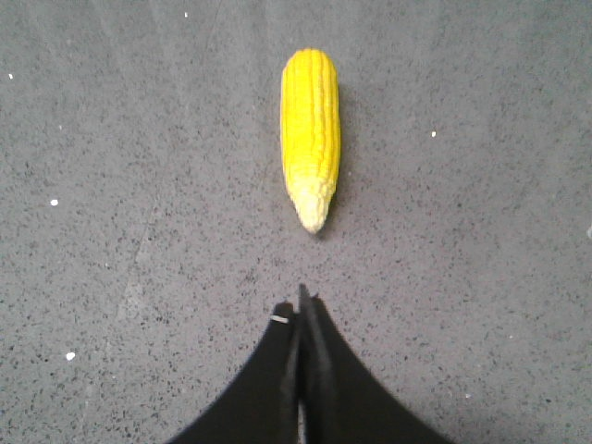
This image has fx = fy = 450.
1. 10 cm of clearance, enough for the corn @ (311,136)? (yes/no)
Yes
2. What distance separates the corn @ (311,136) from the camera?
340 mm
